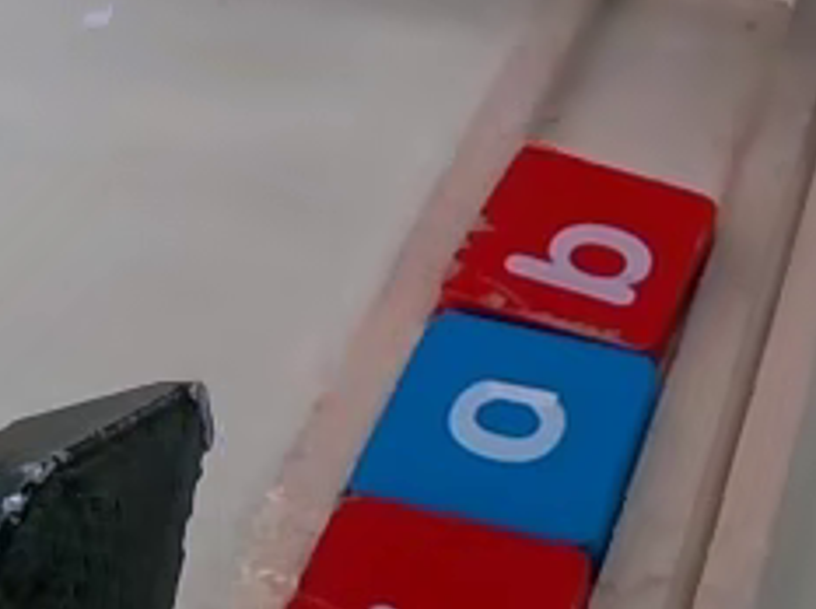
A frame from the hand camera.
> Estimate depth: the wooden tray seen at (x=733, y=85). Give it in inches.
9.1 in
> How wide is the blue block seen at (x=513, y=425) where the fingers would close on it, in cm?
3.1 cm
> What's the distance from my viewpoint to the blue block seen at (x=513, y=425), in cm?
17.1 cm
